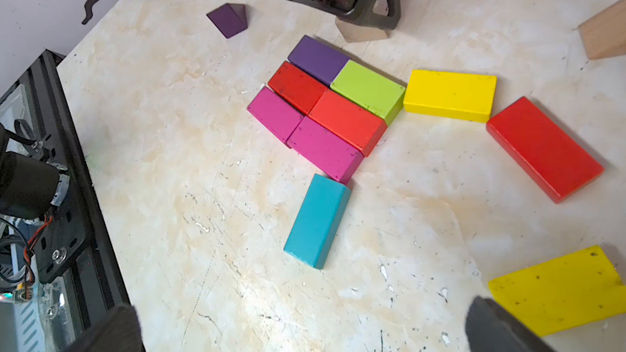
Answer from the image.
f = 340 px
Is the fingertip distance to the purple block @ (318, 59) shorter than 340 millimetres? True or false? True.
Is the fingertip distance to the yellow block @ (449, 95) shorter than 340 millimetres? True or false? True.
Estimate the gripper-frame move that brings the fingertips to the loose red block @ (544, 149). 152 millimetres right / 21 millimetres down / 126 millimetres forward.
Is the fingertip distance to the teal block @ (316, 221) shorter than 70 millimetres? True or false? False.
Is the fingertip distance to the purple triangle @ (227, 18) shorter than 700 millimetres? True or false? True.
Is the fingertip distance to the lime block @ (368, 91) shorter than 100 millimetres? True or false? False.
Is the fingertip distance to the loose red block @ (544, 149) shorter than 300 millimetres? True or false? True.
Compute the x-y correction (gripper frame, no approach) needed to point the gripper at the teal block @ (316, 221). 10 millimetres right / 89 millimetres down.
